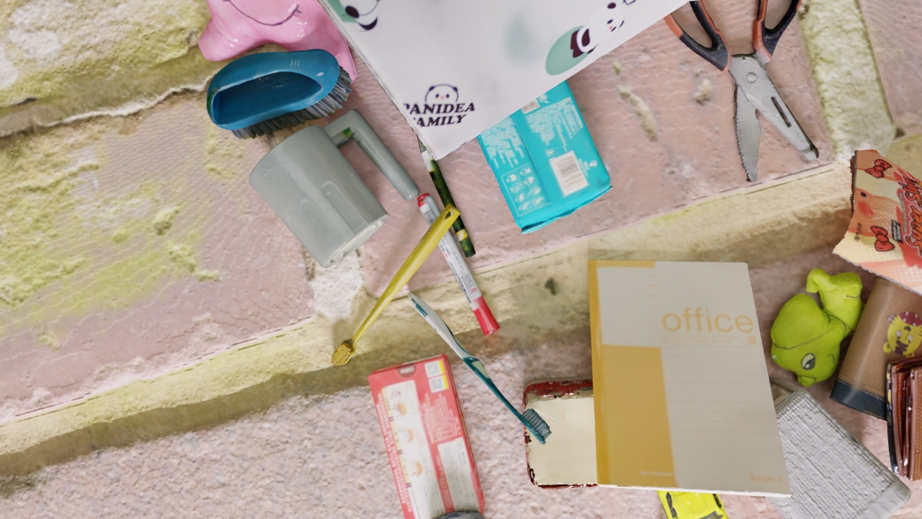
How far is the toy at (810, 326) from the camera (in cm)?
58.7
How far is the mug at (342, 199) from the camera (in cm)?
60.6
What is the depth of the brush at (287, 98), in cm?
59.0
